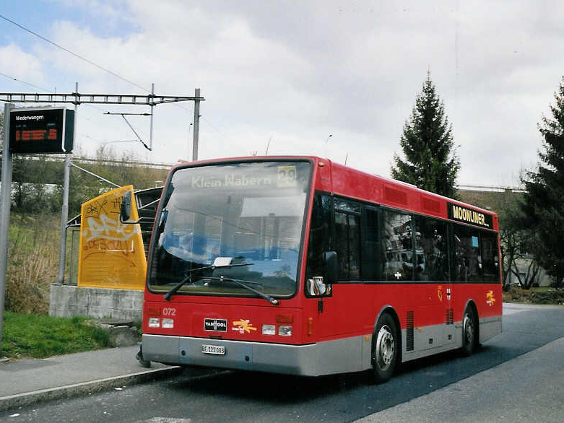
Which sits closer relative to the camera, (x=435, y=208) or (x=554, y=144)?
(x=435, y=208)

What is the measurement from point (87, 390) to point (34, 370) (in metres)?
1.24

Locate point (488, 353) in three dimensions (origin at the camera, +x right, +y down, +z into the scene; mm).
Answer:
(4208, 2891, 13936)

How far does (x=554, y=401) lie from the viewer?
27.4ft

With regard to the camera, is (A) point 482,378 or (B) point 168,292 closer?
(B) point 168,292

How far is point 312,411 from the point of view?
7485 mm

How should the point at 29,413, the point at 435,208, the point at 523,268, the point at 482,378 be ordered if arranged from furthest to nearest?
the point at 523,268 → the point at 435,208 → the point at 482,378 → the point at 29,413

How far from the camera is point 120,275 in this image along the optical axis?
14.8 meters

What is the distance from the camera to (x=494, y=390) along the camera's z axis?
29.9ft

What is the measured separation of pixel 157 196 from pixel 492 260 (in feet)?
25.8

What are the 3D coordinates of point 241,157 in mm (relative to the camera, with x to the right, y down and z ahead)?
(-514, -684, 8687)

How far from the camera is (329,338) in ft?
26.7

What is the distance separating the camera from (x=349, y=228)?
29.2 feet

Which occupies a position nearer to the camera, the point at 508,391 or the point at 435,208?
the point at 508,391

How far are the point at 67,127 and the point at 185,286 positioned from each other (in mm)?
2895

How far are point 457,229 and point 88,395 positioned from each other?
7.79m

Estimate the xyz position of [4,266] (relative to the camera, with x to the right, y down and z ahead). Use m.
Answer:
(-3.77, 0.75, 9.30)

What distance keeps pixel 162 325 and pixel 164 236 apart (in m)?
1.12

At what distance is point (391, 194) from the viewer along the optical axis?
34.0ft

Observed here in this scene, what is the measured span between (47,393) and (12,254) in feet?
34.6

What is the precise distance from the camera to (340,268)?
8587 millimetres

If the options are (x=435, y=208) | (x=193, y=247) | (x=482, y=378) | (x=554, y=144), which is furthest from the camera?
(x=554, y=144)

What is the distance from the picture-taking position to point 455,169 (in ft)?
136
